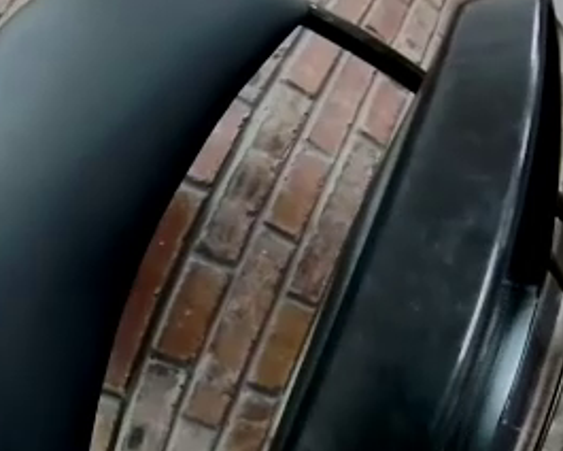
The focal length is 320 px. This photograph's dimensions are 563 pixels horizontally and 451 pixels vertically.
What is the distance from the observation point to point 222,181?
0.383 m

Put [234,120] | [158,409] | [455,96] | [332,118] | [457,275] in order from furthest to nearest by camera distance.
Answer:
[332,118] → [234,120] → [158,409] → [455,96] → [457,275]

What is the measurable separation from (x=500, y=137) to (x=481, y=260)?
0.041m

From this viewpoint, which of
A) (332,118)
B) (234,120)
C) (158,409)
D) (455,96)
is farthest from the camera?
(332,118)

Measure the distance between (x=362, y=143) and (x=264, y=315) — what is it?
10.59 inches

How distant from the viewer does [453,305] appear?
72mm

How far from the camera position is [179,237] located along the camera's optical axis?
0.357 m

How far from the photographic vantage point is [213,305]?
0.356 m

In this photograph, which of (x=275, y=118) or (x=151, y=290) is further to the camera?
(x=275, y=118)

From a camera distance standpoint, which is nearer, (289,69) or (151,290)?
(151,290)

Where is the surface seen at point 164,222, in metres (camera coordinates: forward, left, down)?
(0.355, 0.126, -0.007)

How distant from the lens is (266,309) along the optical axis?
374mm

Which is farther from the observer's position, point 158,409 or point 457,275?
point 158,409

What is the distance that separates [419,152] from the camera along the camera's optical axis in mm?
92

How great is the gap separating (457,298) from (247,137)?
362 mm

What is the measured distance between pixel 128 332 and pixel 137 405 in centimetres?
8.2

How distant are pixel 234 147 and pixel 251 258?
0.430 feet

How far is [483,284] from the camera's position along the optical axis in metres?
0.072

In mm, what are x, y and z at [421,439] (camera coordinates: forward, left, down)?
(60, -33, 49)

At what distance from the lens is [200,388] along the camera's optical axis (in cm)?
33.4

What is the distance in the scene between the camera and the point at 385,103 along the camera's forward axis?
0.482 m

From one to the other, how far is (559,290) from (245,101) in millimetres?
763

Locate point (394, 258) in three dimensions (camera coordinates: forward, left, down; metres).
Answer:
(0.081, -0.029, 0.008)
